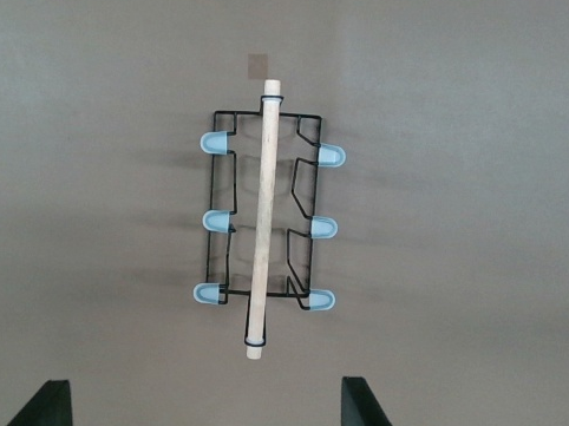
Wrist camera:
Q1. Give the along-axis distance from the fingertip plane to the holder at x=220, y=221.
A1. The holder at x=220, y=221 is 36.4cm ahead.

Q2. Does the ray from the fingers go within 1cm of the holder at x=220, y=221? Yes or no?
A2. No

